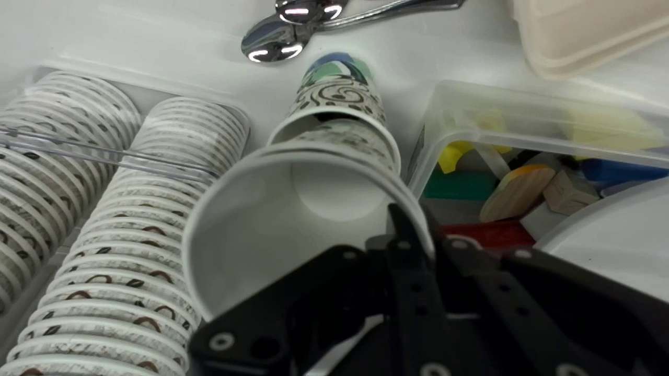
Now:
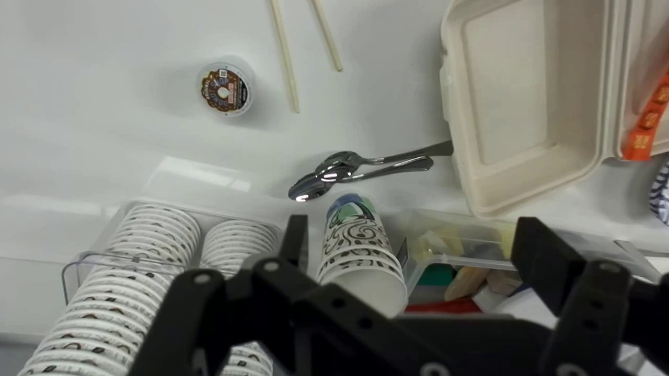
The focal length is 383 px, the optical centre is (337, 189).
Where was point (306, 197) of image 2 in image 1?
[265, 54]
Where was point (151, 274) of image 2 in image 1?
[34, 155]
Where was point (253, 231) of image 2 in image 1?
[204, 111]
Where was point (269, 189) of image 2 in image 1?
[222, 47]
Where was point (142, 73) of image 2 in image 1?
out of view
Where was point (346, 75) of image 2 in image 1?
out of view
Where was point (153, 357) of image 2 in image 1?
on the gripper
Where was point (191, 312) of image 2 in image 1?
on the gripper
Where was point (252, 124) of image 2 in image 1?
out of view
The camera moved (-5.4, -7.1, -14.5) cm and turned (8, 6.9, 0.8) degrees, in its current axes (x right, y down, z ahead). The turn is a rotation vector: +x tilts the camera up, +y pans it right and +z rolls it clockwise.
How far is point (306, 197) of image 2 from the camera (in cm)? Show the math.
Match in image 1: (265, 54)
Lens distortion: small
With the camera's turn undone = (265, 54) rotated by (-8, -6.9, -0.8) degrees = (218, 110)
Shift in x = 218 - 306 = -88 px
Pixels from centre = 218 - 337 = -119 px
Depth = (focal length * move right - pixels from centre * move ahead) / shift = (383 * (-5.4) - (-119) * (-14.5)) / (-88) = (-2068.2 - 1725.5) / (-88) = -3793.7 / (-88) = 43.1 cm
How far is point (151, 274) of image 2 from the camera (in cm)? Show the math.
Match in image 1: (34, 155)
Lens distortion: small
With the camera's turn undone = (34, 155) rotated by (-8, -6.9, -0.8) degrees = (-49, 213)
Shift in x = -49 - 151 = -200 px
Pixels from centre = -49 - 337 = -386 px
Depth = (focal length * move right - pixels from centre * move ahead) / shift = (383 * (-5.4) - (-386) * (-14.5)) / (-200) = (-2068.2 - 5597) / (-200) = -7665.2 / (-200) = 38.3 cm
